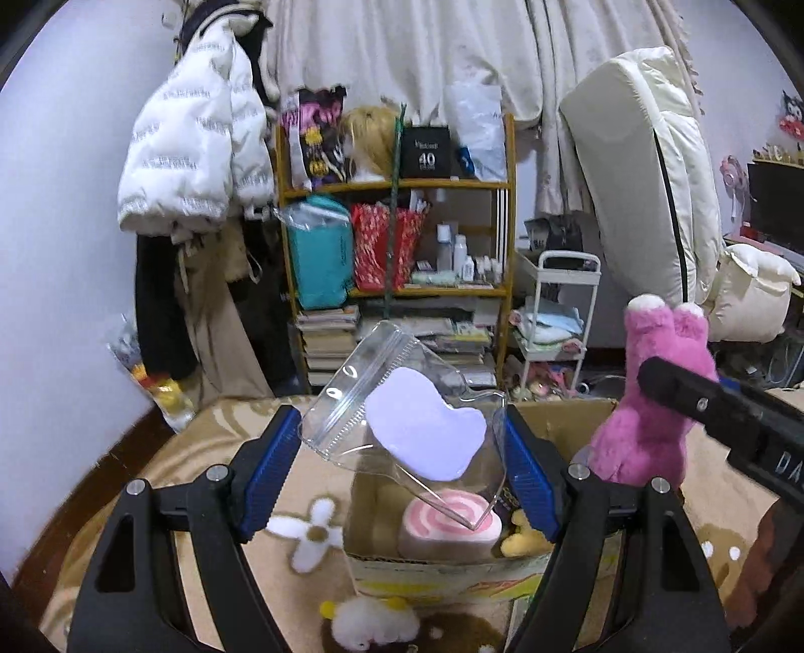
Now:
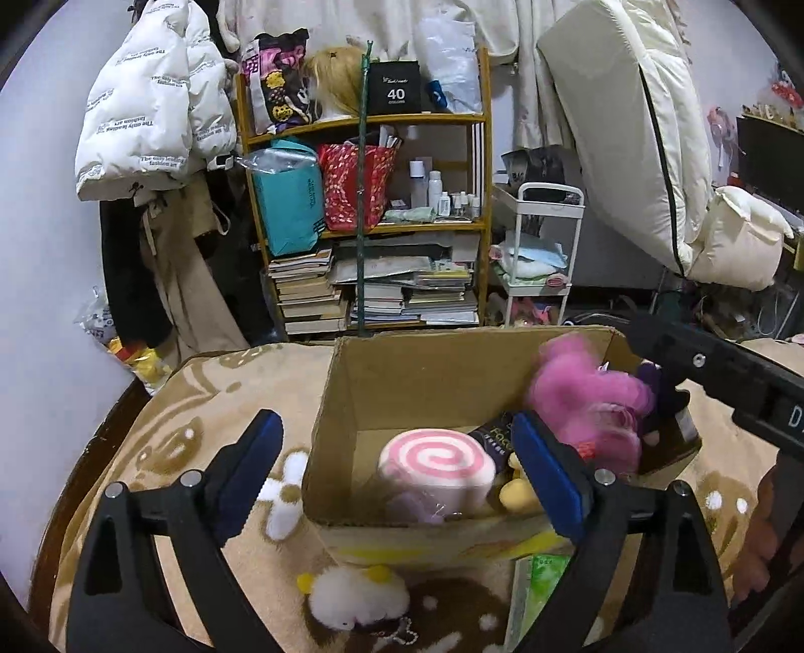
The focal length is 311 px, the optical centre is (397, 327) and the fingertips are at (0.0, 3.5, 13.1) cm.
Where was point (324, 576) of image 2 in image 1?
[345, 604]
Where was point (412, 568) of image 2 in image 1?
[424, 602]
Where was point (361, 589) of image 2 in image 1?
[379, 615]
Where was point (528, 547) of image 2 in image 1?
[526, 588]
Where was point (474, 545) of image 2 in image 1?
[479, 582]
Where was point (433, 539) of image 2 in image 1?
[444, 575]
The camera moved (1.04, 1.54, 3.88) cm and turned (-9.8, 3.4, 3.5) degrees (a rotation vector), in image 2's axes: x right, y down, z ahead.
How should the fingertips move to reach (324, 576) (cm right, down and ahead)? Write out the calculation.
Same point in image 1: (345, 604)
Lens distortion: too large to triangulate
Estimated depth: about 13.8 cm
Right of the camera: about -4.4 cm
Down from the camera: about 15.0 cm
Offset = (right, down, depth) - fingertips = (-4.4, 15.0, 13.8) - (0.0, 3.5, 13.1) = (-4.4, 11.5, 0.7) cm
Between the fingers? no
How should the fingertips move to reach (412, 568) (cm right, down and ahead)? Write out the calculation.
Same point in image 1: (424, 602)
Lens distortion: too large to triangulate
Estimated depth: about 15.8 cm
Right of the camera: about 1.0 cm
Down from the camera: about 15.8 cm
Offset = (right, down, depth) - fingertips = (1.0, 15.8, 15.8) - (0.0, 3.5, 13.1) = (1.0, 12.3, 2.7) cm
Between the fingers? no
